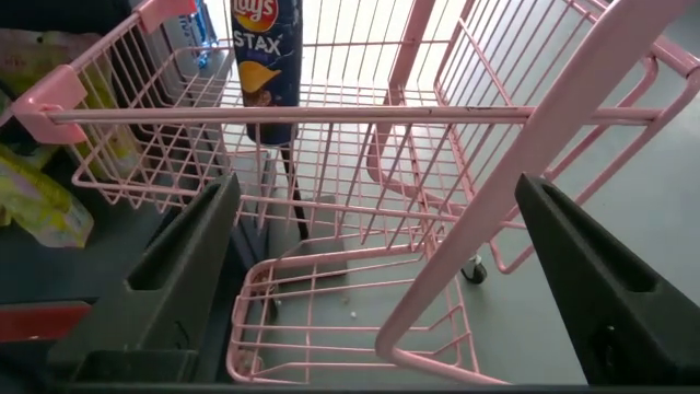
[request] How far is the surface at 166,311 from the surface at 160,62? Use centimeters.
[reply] approx. 43.7 centimeters
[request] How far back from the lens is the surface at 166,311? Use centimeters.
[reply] approx. 7.4 centimeters
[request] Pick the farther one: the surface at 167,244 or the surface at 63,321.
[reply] the surface at 63,321
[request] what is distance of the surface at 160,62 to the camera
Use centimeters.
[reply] approx. 42.6 centimeters
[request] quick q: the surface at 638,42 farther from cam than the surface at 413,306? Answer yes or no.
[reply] no
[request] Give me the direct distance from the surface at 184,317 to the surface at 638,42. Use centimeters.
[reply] approx. 19.9 centimeters
